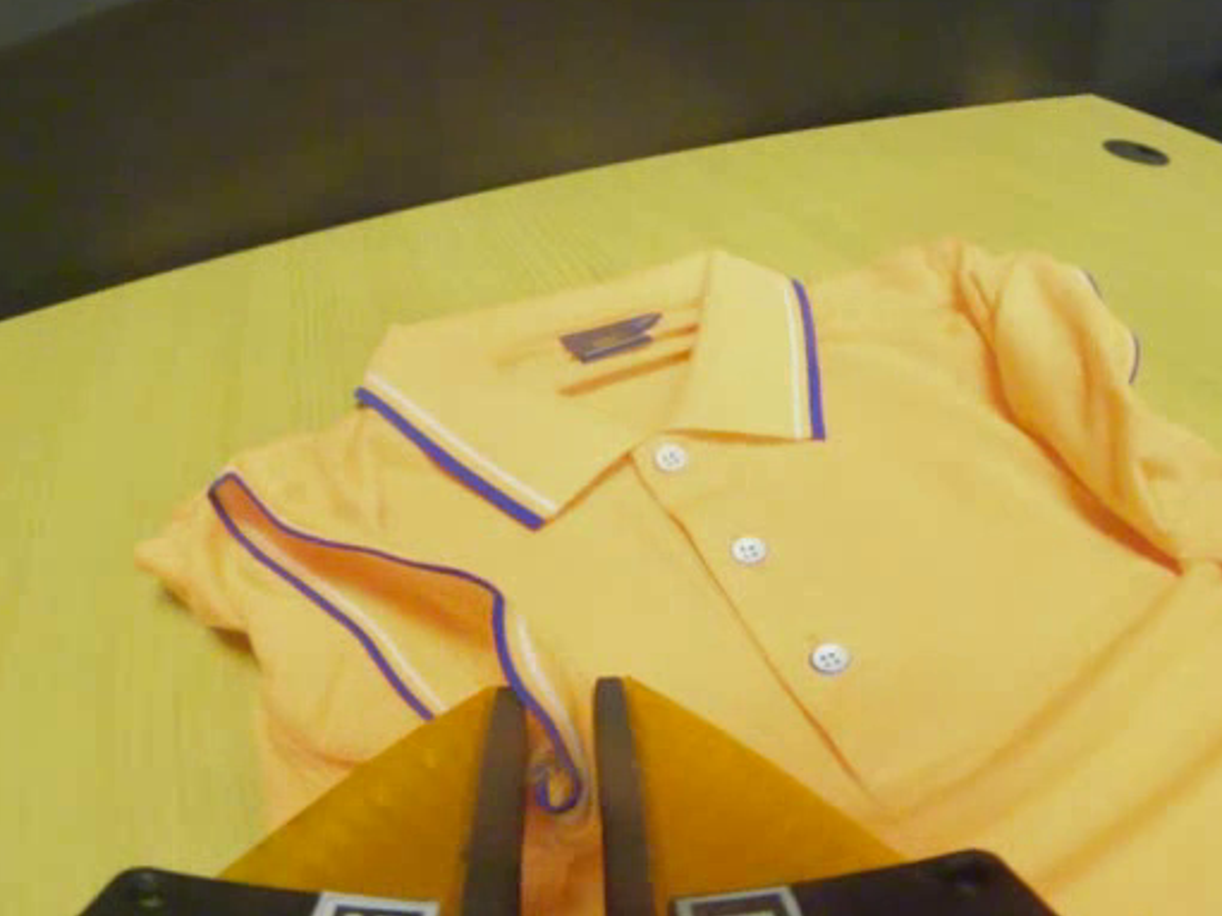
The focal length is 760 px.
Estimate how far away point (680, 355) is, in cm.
31.1
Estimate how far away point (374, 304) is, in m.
0.393
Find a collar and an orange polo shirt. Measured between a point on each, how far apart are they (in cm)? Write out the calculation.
Collar: pixel (465, 395), depth ≈ 29.4 cm
Orange polo shirt: pixel (826, 503), depth ≈ 22.1 cm
Offset across the image ≈ 12.3 cm
Depth offset = 29.4 - 22.1 = 7.3 cm
Straight-line distance = √(offset across the image² + depth offset²) = √(12.3² + 7.3²) = 14.3 cm
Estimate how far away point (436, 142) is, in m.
0.500
